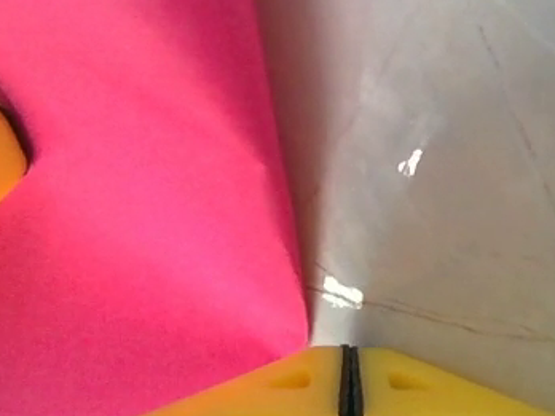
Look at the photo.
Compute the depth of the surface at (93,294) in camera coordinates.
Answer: 13.7 cm
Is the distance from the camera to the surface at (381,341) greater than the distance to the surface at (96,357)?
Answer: nope
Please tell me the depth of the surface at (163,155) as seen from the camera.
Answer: 10.4 cm
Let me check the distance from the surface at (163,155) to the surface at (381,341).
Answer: 4.6 cm
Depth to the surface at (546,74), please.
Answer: 5.7 cm
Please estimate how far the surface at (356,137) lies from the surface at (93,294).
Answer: 8.1 cm
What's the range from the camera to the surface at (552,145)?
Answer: 6.0 cm
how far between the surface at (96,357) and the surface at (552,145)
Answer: 11.0 cm
